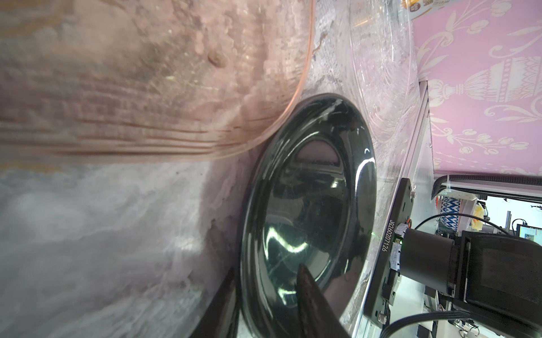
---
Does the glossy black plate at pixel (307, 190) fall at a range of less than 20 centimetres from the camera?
yes

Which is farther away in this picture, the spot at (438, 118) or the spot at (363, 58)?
the spot at (438, 118)

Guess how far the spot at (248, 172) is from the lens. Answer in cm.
9.9 centimetres

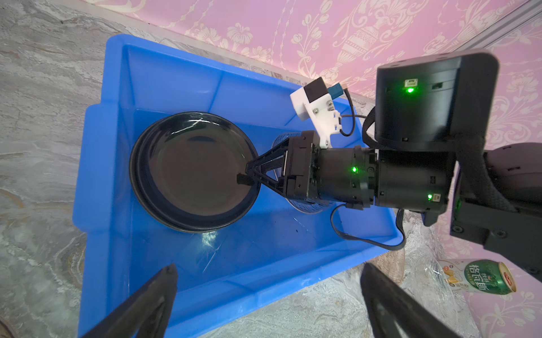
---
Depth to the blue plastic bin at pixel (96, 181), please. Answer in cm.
13.1 centimetres

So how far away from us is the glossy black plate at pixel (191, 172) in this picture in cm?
23.4 centimetres

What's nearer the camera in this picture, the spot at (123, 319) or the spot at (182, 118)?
the spot at (123, 319)

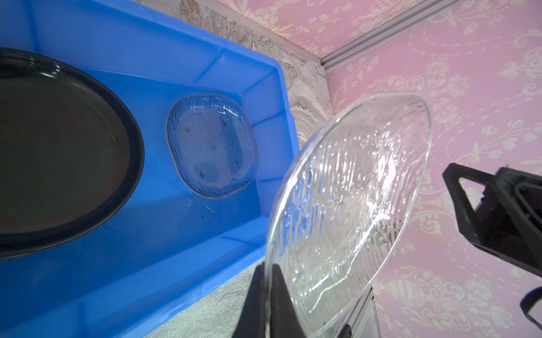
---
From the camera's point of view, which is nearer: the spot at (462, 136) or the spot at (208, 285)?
the spot at (208, 285)

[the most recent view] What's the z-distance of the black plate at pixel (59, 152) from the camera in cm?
16.8 centimetres

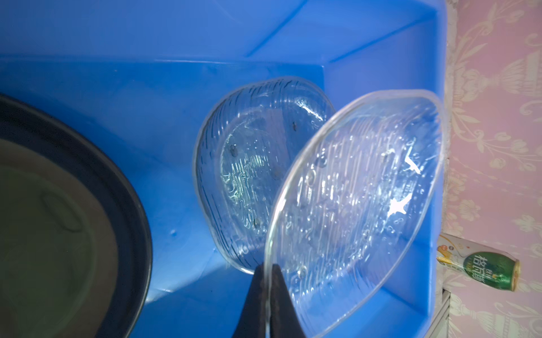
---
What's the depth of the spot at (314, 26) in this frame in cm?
11.1 centimetres

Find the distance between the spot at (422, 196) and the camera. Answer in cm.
14.8 centimetres

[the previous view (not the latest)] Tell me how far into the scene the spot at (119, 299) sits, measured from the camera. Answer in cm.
16.5 centimetres

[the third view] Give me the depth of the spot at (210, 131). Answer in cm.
29.2 centimetres

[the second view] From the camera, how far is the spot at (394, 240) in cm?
27.8 centimetres

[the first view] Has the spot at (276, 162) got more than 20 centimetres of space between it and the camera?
no

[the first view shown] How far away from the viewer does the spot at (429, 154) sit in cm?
43.8 centimetres

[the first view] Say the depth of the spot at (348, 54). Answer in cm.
15.8 centimetres

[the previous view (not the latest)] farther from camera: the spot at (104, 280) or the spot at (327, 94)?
the spot at (327, 94)

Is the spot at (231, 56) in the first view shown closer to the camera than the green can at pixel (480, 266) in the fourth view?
yes

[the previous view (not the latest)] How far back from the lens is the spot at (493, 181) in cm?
18.3 centimetres

